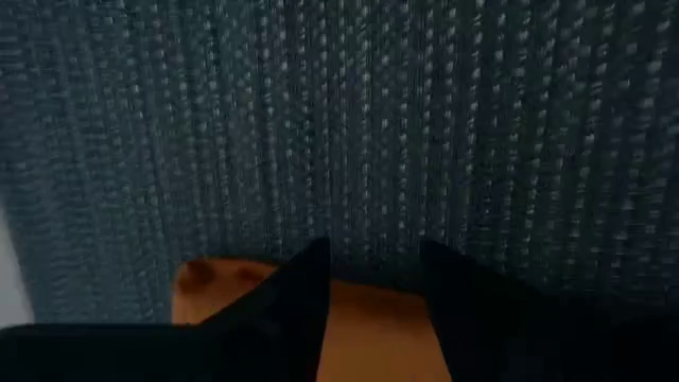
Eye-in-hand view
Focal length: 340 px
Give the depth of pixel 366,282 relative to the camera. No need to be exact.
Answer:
About 13 centimetres.
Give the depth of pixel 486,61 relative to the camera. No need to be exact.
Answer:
About 11 centimetres.
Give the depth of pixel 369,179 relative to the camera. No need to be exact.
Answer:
About 12 centimetres.
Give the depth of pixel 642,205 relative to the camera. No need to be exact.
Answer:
About 11 centimetres.
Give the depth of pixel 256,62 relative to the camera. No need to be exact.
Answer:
About 12 centimetres.
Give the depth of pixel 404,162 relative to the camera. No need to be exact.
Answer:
About 12 centimetres.
